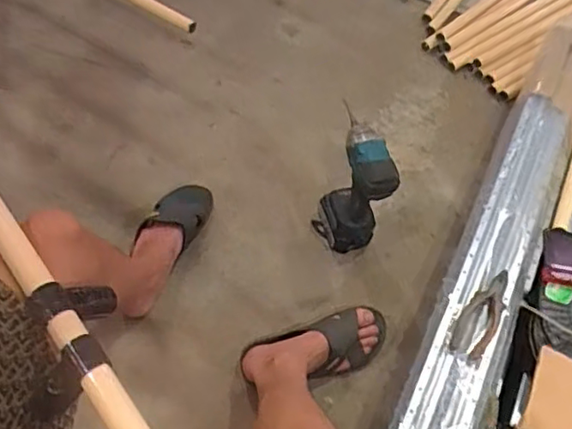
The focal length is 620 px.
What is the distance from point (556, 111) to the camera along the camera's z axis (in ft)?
4.080

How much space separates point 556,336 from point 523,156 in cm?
36.6

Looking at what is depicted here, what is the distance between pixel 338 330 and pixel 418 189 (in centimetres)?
39.9

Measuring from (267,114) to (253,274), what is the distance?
0.363 metres

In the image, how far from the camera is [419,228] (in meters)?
1.214

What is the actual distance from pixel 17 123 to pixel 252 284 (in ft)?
1.852

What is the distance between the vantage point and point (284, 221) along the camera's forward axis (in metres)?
1.177

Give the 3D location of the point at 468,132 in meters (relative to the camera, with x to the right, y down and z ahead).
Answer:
(0.425, -0.191, 1.451)

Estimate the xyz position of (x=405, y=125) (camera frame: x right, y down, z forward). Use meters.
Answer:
(0.270, -0.201, 1.408)

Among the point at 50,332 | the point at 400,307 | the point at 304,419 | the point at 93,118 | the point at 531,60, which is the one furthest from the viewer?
the point at 531,60

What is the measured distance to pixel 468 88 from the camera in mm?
1428

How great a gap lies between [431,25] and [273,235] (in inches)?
28.43

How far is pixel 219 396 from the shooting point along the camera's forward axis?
97.9 cm

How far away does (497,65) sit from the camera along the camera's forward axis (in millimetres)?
1480

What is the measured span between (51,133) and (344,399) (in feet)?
2.457

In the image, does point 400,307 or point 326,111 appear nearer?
point 400,307

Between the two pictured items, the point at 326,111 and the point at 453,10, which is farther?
the point at 453,10

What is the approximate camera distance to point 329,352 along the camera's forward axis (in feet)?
3.150

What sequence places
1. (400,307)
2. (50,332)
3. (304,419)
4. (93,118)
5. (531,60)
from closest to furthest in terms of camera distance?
1. (50,332)
2. (304,419)
3. (400,307)
4. (93,118)
5. (531,60)

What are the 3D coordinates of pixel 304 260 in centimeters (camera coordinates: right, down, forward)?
(3.3, 8.5, 114.1)

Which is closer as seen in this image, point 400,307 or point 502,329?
point 502,329

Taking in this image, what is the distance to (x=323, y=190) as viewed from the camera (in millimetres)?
1216

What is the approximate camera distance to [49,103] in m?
1.190
